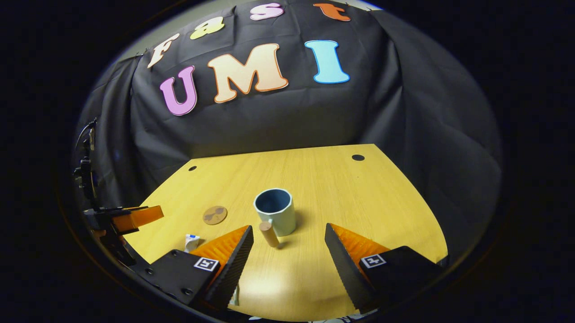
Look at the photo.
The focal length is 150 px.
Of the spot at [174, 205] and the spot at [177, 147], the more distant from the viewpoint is the spot at [177, 147].
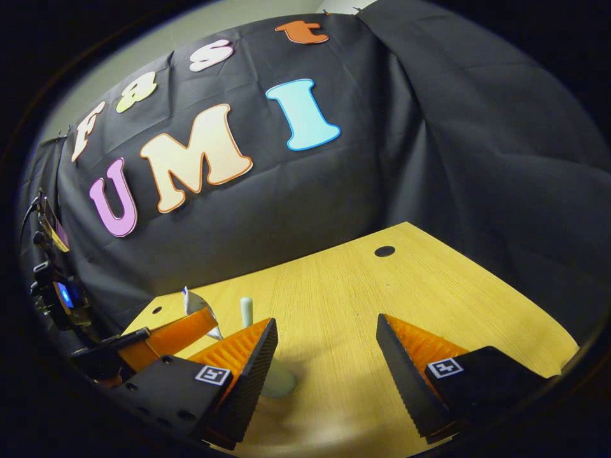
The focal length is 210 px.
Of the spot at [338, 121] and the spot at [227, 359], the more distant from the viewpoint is the spot at [338, 121].
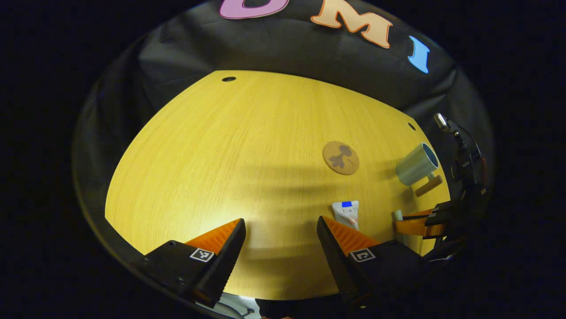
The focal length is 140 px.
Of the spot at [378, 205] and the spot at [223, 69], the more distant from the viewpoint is the spot at [223, 69].
